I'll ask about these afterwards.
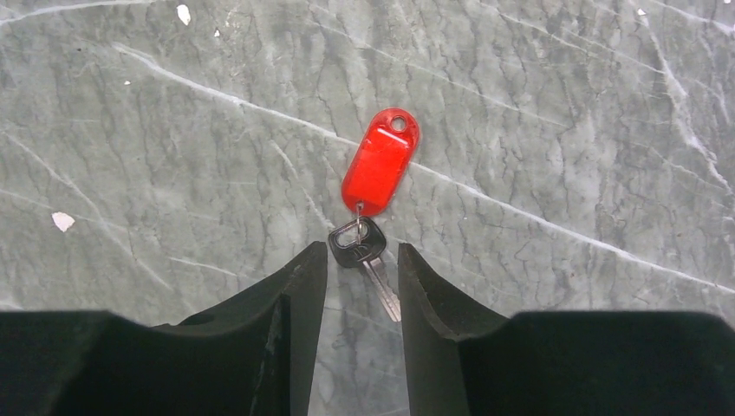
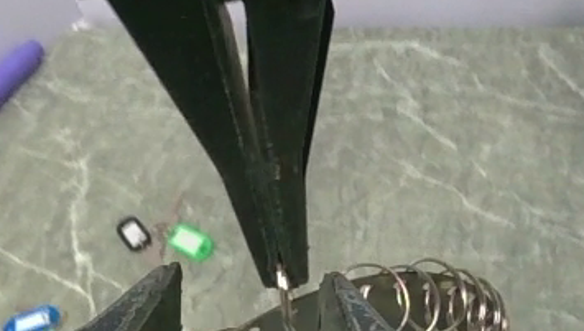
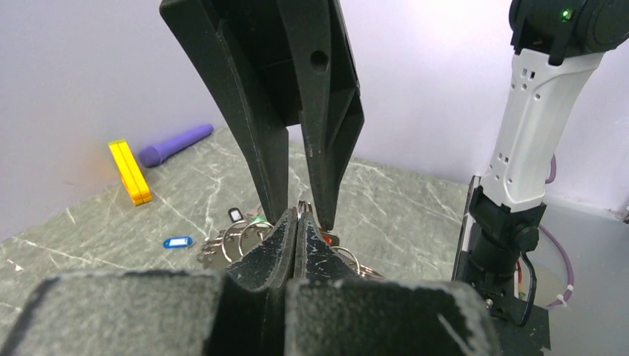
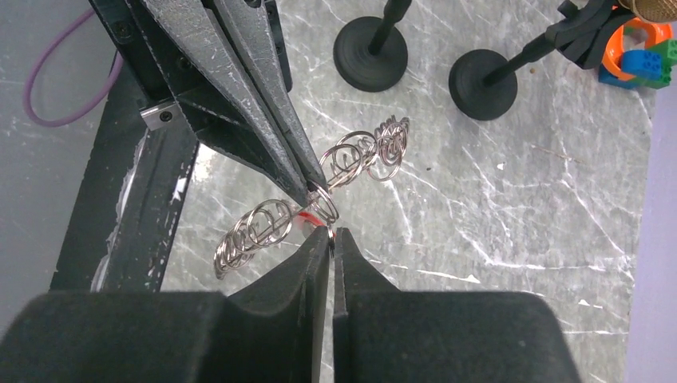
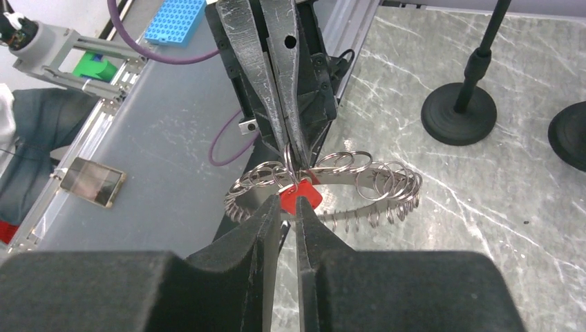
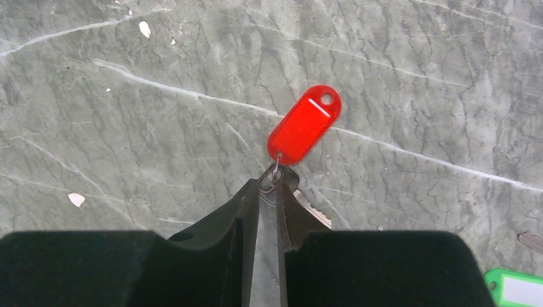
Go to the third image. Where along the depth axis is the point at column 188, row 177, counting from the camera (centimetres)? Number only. 73.1
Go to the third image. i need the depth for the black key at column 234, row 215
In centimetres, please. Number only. 61.5
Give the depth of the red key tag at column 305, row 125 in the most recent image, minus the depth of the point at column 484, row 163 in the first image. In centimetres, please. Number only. -2.3
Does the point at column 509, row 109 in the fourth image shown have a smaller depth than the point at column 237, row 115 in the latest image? No
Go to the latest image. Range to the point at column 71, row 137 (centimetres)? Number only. 15.5
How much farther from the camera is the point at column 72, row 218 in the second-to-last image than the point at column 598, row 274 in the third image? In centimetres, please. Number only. 11.9
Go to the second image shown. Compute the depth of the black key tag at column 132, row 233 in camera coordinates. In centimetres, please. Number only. 62.7
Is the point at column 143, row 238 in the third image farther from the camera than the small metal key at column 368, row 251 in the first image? Yes
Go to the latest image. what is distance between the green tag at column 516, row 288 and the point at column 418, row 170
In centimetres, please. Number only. 10.1
